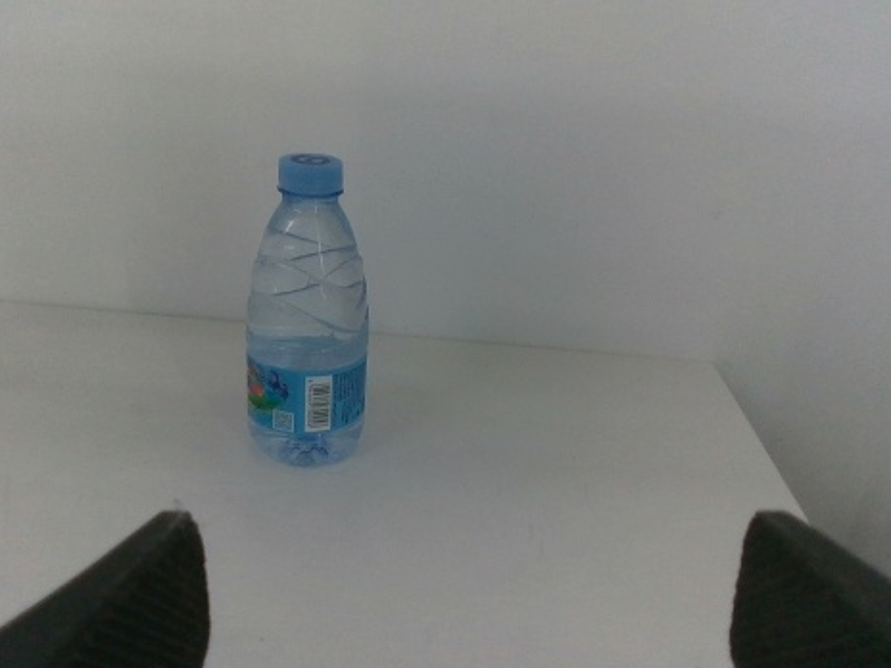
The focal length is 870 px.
Lengthwise, the bottle comes in at around 168 mm.
The bottle is roughly 62 mm across.
Seen from the camera, the cap lies at a depth of 424 mm.
Taking depth into account, the bottle @ 308,334 and the cap @ 308,171 are 83 mm apart.
